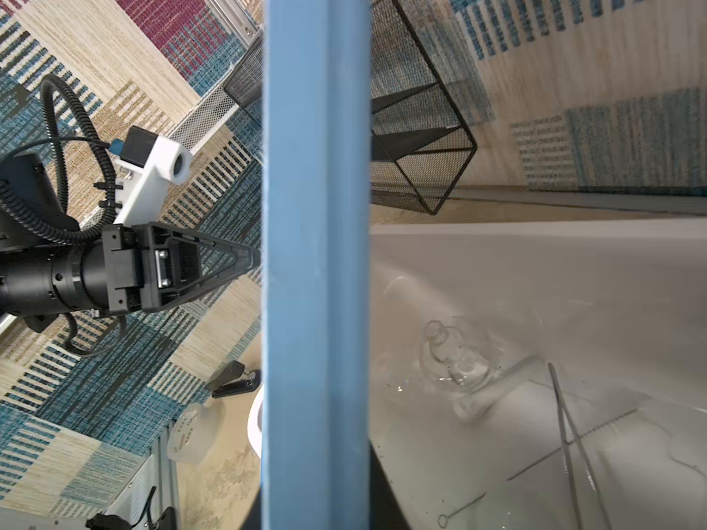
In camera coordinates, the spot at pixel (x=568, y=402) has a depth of 305 millimetres.
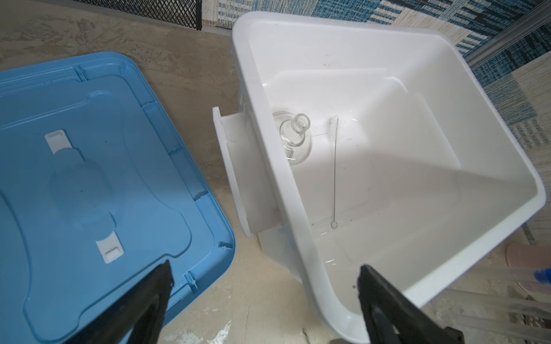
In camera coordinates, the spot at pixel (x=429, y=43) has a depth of 274 millimetres.
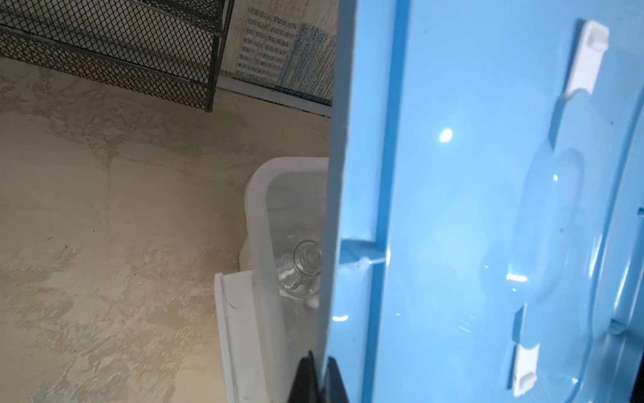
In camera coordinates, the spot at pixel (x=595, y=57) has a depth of 126 millimetres.
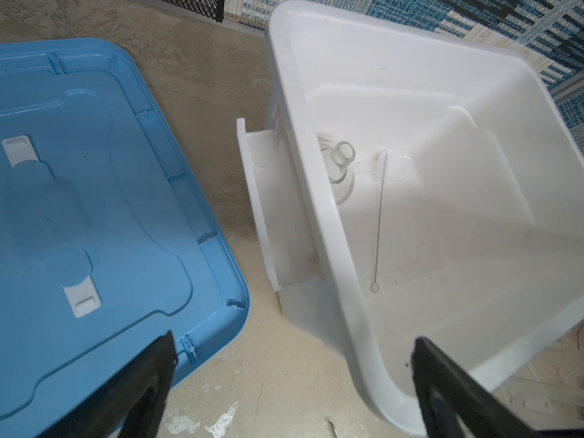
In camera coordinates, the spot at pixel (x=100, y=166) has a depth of 241 millimetres.
